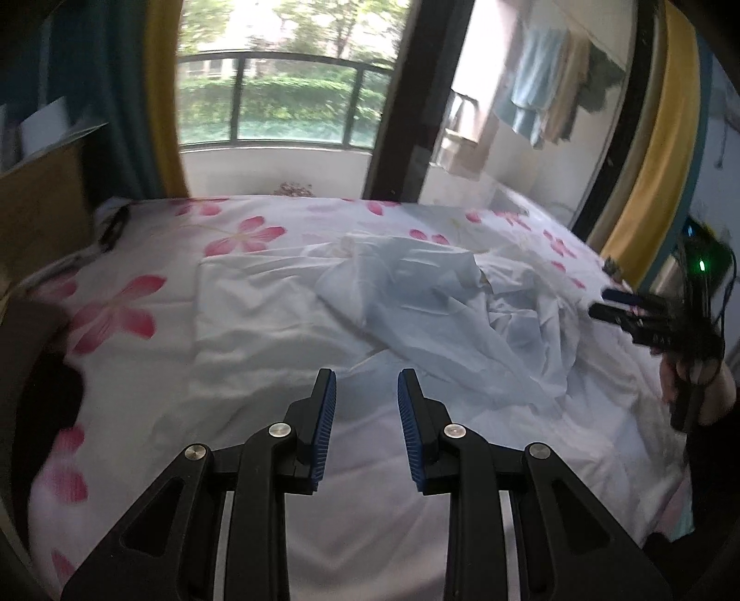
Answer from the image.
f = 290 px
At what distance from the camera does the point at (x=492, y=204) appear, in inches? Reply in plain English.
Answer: In this image, the depth of the point at (x=492, y=204) is roughly 83 inches.
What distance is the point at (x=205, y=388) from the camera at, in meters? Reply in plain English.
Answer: The point at (x=205, y=388) has a depth from the camera of 0.14 meters.
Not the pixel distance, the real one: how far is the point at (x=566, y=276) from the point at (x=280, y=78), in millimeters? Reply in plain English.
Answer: The 3D distance between the point at (x=566, y=276) and the point at (x=280, y=78) comes to 1764 millimeters.
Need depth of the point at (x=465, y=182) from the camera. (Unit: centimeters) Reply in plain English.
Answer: The point at (x=465, y=182) appears at a camera distance of 201 centimeters.
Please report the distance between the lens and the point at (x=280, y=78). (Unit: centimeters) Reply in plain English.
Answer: The distance between the lens and the point at (x=280, y=78) is 125 centimeters.
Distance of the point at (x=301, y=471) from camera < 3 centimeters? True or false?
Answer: false
